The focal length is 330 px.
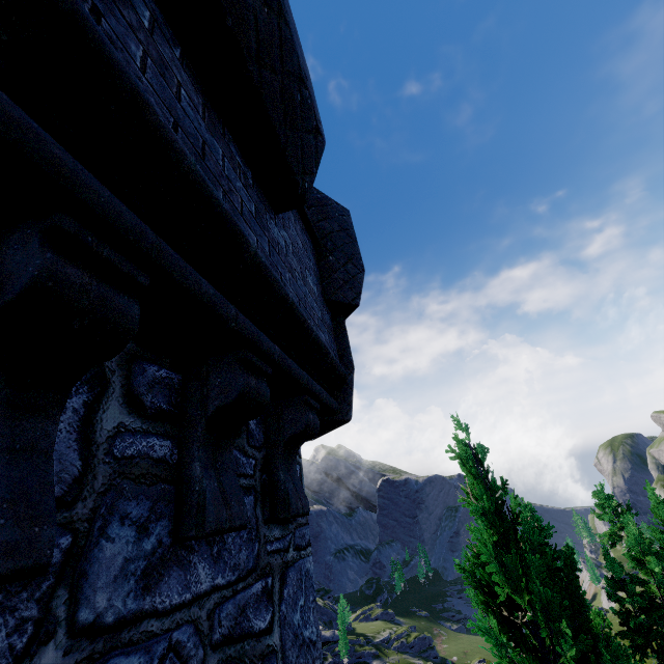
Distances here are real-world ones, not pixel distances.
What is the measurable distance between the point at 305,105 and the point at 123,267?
6.77ft

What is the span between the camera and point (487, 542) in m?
5.50

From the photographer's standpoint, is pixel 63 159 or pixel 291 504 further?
pixel 291 504

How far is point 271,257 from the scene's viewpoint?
7.32 feet

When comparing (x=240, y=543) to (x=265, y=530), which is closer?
(x=240, y=543)

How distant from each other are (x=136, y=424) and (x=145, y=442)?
0.30 feet

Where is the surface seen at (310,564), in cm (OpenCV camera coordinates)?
(-18, 196, 280)

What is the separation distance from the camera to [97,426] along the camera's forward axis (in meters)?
1.23

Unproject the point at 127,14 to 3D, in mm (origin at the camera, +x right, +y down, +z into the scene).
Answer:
(-756, -1174, 1226)

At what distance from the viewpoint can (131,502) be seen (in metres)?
1.29

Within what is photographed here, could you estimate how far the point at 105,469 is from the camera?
4.00 ft

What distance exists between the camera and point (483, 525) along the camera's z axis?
19.0ft

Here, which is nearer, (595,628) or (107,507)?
(107,507)

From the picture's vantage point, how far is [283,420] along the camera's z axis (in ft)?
8.48

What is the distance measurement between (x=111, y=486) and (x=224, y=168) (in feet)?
5.20

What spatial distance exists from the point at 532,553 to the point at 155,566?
6.19 metres

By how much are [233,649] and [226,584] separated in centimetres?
28

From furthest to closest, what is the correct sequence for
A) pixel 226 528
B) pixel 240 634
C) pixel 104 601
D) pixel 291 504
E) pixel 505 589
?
pixel 505 589 → pixel 291 504 → pixel 240 634 → pixel 226 528 → pixel 104 601

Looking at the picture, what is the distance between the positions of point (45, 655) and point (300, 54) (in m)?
3.19

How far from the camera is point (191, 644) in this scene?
1.39 meters

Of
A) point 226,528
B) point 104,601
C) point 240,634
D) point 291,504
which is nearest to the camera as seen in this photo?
point 104,601

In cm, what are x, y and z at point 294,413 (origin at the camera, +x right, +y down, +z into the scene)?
(-29, 63, 259)

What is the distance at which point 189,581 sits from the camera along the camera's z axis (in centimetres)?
147
